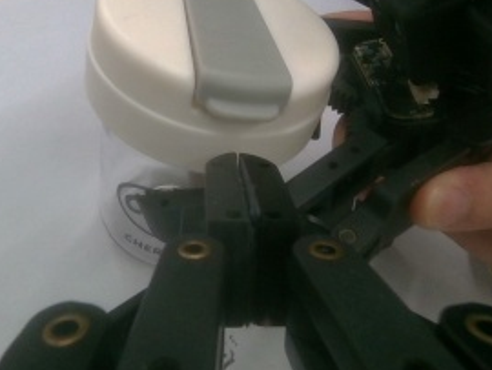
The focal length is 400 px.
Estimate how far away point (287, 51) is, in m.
0.12
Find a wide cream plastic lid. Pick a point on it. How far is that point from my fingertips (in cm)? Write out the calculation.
Where the fingertips would meet: at (232, 188), depth ~ 11.4 cm
Wide cream plastic lid: at (214, 64), depth ~ 10.3 cm
Forward = object depth - fingertip depth = 10.3 - 11.4 = -1.1 cm
Right of the fingertips ~ -0.6 cm
Down from the fingertips ~ -3.3 cm
Distance = sqrt(forward**2 + right**2 + down**2) = sqrt((-1.1)**2 + (-0.6)**2 + (-3.3)**2) = 3.5 cm
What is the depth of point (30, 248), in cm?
18.4
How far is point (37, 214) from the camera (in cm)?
19.7
